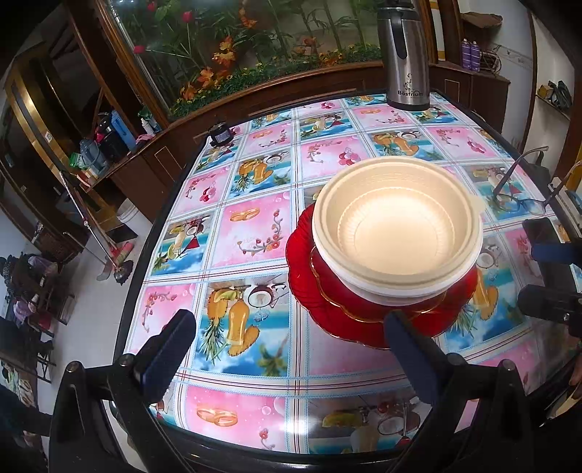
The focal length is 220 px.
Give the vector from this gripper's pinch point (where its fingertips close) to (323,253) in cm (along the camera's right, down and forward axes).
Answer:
(2.5, -2.8, 3.6)

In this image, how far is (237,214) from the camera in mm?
371

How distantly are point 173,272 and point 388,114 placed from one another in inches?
23.14

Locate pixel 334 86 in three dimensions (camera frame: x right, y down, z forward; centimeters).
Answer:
(25.5, -92.2, 104.1)

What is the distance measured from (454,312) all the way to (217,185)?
46.4 centimetres

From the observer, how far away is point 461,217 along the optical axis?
0.497 feet

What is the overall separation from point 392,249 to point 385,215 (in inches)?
1.69

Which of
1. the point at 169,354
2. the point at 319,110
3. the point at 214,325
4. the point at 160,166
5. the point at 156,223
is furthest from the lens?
the point at 160,166

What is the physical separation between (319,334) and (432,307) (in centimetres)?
11.9

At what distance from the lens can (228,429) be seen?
0.175 meters

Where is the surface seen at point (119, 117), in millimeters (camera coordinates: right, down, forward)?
(-1200, -898, 1024)

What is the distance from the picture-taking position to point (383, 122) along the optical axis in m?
0.430

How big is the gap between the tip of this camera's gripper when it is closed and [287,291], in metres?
0.133

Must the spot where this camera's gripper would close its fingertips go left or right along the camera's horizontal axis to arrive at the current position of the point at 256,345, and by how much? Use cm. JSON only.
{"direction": "left", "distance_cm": 3.8}

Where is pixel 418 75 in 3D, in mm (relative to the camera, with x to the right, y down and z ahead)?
(313, -417, 361)

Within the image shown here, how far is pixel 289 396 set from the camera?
188 mm

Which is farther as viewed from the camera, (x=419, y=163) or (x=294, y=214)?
(x=294, y=214)

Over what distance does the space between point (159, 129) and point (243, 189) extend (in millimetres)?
1316

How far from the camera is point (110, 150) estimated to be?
1148 millimetres

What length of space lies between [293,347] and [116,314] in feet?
6.297

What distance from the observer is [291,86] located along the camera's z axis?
41.20 inches

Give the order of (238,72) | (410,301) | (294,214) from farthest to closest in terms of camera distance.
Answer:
(238,72), (294,214), (410,301)

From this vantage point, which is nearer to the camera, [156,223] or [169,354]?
[169,354]

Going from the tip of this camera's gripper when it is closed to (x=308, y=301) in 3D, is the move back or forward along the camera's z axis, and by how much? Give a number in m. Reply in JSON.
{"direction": "forward", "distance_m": 0.072}

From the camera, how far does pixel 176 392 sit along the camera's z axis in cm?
21.1

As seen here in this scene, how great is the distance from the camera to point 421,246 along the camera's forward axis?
18.7 cm

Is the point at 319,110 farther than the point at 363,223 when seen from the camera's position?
Yes
